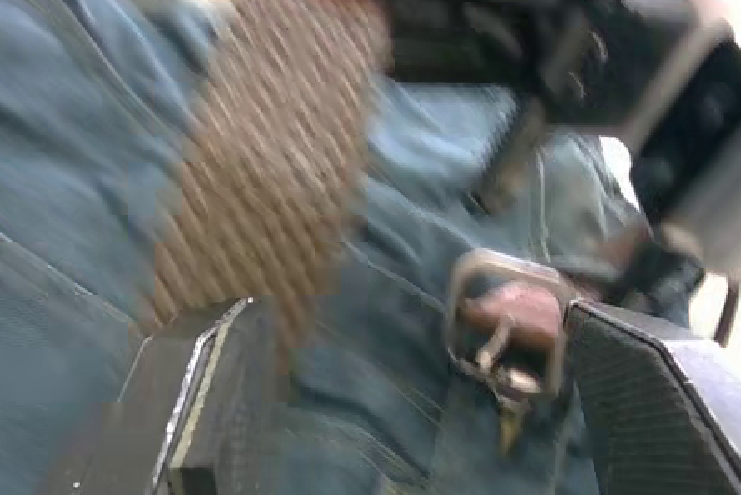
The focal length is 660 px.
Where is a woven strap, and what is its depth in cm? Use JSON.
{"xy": [273, 164], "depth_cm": 10.6}
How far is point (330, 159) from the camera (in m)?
0.124
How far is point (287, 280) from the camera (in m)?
0.102
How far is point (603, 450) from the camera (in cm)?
8.6
